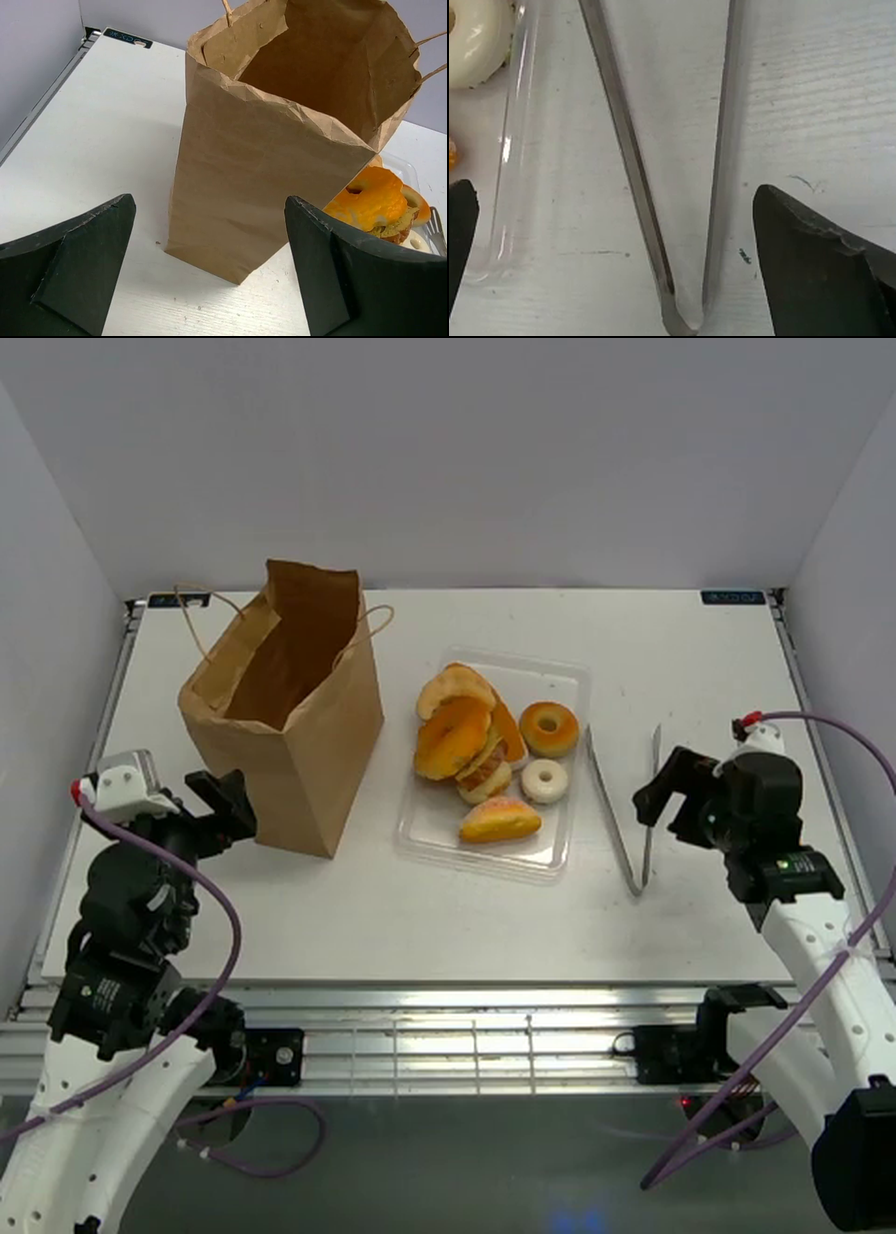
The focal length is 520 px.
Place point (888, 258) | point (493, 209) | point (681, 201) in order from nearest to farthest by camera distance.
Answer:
point (888, 258) < point (681, 201) < point (493, 209)

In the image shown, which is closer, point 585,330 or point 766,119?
point 766,119

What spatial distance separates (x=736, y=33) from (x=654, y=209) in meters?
0.098

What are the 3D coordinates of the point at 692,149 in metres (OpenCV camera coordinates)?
(0.010, -0.010, 0.265)

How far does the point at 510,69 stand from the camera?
11.68 inches

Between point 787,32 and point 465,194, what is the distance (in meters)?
0.170

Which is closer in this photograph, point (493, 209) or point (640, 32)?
point (640, 32)

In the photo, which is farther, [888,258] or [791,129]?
[791,129]

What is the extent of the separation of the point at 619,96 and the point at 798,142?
96 millimetres

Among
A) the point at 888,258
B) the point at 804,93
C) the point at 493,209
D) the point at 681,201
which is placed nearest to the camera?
the point at 888,258

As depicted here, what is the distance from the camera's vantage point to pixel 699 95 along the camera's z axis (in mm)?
263

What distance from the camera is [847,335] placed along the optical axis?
90 mm

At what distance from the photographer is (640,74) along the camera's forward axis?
10.74 inches

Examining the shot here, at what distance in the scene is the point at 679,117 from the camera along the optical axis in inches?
10.51

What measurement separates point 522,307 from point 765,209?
202 mm

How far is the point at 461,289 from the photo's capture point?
313 millimetres

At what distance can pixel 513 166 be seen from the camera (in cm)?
29.9

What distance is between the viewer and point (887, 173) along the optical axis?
23.7 centimetres

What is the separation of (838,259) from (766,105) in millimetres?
165

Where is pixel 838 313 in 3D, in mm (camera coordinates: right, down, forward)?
(29, 25, 94)

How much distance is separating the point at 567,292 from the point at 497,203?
0.220ft

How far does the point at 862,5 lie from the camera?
0.782 ft

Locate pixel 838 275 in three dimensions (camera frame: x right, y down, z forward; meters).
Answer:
(0.029, 0.019, 0.093)
